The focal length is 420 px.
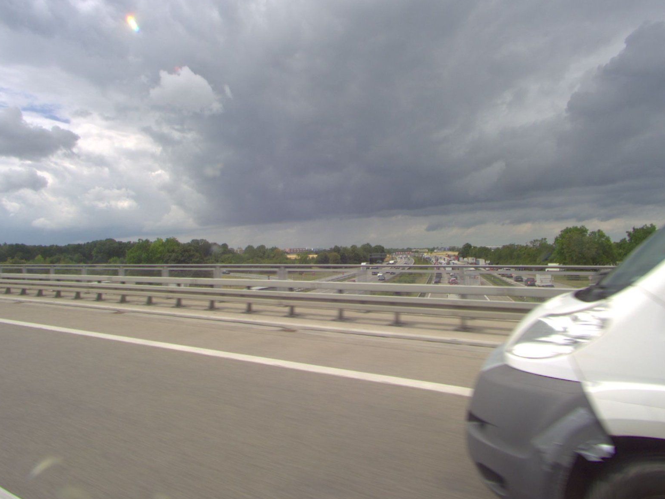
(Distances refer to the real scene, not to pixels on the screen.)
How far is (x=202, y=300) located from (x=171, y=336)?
16.4 feet

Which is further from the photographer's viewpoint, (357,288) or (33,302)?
(33,302)

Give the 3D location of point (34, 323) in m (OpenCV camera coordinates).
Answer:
(-6.85, 1.65, 9.37)

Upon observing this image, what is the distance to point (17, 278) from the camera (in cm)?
1626

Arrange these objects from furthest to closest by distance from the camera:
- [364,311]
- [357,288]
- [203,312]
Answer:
1. [203,312]
2. [364,311]
3. [357,288]

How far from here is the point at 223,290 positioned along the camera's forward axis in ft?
35.2

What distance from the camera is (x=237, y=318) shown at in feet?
32.4

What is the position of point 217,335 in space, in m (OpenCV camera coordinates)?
(-2.26, 1.62, 8.15)

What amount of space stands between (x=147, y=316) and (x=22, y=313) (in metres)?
3.83

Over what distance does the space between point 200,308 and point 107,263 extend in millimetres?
6271

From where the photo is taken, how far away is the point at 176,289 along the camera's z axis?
11630 mm

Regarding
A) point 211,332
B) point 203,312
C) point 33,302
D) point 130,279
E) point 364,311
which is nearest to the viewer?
point 211,332

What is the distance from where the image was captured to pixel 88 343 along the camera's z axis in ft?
24.0

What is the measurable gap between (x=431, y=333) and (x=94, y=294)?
42.8 feet

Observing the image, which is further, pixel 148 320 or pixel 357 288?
pixel 148 320

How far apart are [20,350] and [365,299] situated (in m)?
6.19

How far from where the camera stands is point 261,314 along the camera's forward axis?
1035 cm

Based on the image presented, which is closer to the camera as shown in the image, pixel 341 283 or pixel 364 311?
pixel 341 283

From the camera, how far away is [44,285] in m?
15.2

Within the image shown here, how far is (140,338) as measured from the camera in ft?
25.3

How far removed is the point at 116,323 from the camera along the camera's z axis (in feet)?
31.2

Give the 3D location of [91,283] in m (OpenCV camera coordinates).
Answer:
(-8.07, 1.08, 13.73)

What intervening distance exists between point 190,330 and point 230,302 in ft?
11.9
